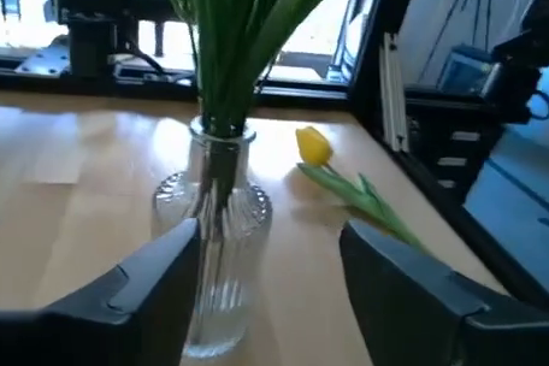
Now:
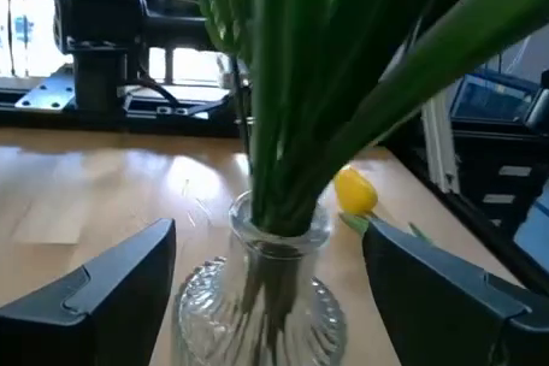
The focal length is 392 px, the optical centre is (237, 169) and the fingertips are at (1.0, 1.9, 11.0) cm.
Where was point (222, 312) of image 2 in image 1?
[189, 201]
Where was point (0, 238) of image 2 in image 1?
[11, 179]
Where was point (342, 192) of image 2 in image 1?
[303, 146]
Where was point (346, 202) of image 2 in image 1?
[305, 154]
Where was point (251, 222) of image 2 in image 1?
[203, 131]
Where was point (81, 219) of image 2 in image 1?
[78, 166]
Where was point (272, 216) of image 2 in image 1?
[215, 123]
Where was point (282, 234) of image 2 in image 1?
[224, 136]
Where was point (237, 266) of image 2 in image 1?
[196, 163]
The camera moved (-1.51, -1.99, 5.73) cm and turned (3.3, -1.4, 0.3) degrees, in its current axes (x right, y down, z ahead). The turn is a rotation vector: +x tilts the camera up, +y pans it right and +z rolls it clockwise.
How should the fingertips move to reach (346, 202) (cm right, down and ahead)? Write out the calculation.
Same point in image 1: (305, 154)
Lens distortion: small
Corrected for the turn = (305, 154) rotated by (-3.3, 1.4, -0.3) degrees = (315, 176)
Disparity in x = 315 − 346 = -31 px
Pixels from centre = 315 − 237 = 78 px
Depth = (focal length × move right − pixels from centre × move ahead) / disparity = (392 × (-1.51) − 78 × 5.73) / (-31) = (-591.92 − 446.94) / (-31) = -1038.86 / (-31) = 33.5 cm
Right of the camera = (x − centre x) × depth / focal length = (346 − 237) × 33.5 / 392 = 9.3 cm
Down from the camera = (y − centre y) × depth / focal length = (202 − 169) × 33.5 / 392 = 2.8 cm
Offset = (right, down, depth) − fingertips = (9.3, 2.8, 33.5) − (1.0, 1.9, 11.0) = (8.3, 0.9, 22.5) cm
If I closed now, would that point be between the fingertips? no
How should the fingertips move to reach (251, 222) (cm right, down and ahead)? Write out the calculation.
Same point in image 1: (203, 131)
Lens distortion: small
Corrected for the turn = (203, 131) rotated by (-3.3, 1.4, -0.3) degrees = (213, 154)
Disparity in y = 154 − 222 = -68 px
Pixels from centre = 154 − 169 = -15 px
Depth = (focal length × move down − pixels from centre × move ahead) / disparity = (392 × (-1.99) − (-15) × 5.73) / (-68) = (-780.08 − (-85.95)) / (-68) = -694.13 / (-68) = 10.2 cm
Right of the camera = (x − centre x) × depth / focal length = (251 − 237) × 10.2 / 392 = 0.4 cm
Down from the camera = (y − centre y) × depth / focal length = (222 − 169) × 10.2 / 392 = 1.4 cm
Offset = (right, down, depth) − fingertips = (0.4, 1.4, 10.2) − (1.0, 1.9, 11.0) = (-0.6, -0.5, -0.8) cm
If I closed now, would that point be between the fingertips? yes
